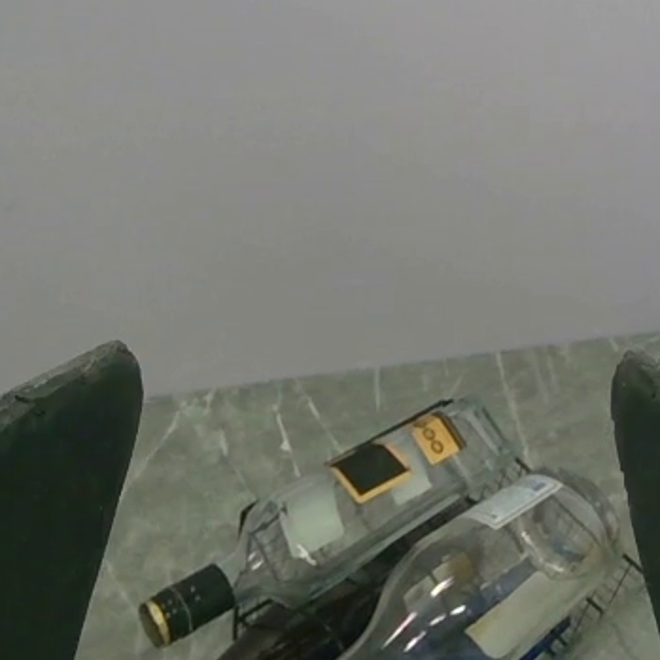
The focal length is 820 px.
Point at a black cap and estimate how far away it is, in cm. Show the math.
Position in the image: (193, 602)
Edges: (145, 628), (229, 582)
Apparent span = √((229 - 145)² + (628 - 582)²) = 96 px
Actual span ≈ 5.0 cm
Depth = focal length · actual span / apparent span = 820 · 5.0 / 96 = 42.7 cm
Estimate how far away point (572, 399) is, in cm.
90.7
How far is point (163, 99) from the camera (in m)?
0.655
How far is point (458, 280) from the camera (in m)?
0.881
